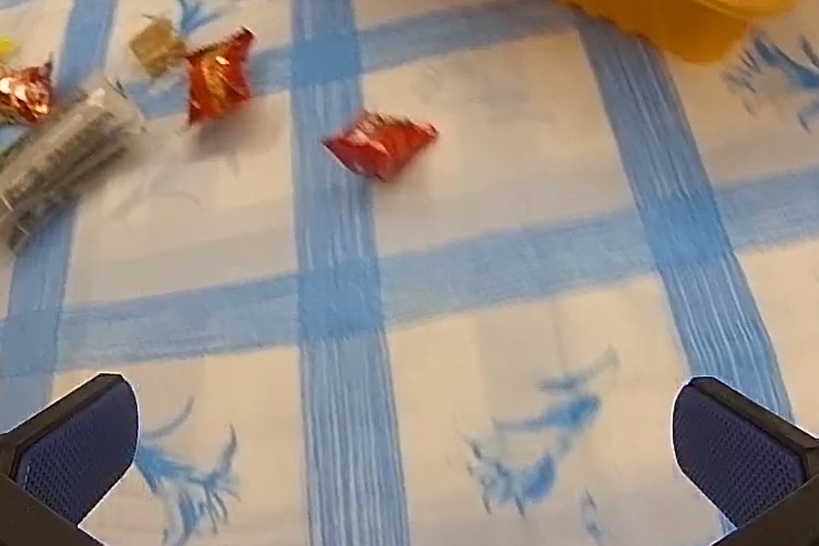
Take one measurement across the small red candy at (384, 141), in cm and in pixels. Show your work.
True span ≈ 2.4 cm
Endpoints: (359, 114), (405, 165)
Span in pixels = √((405 − 359)² + (165 − 114)²) = 69 px
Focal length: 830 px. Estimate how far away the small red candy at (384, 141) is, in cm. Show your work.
Depth = focal length × true span / span in pixels = 830 × 2.4 / 69 = 28.9 cm
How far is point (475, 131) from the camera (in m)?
0.30
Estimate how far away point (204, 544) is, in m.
0.23
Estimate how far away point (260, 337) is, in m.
0.27
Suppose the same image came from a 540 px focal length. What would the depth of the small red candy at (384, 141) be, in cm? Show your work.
Depth = focal length × true span / span in pixels = 540 × 2.4 / 69 = 18.8 cm
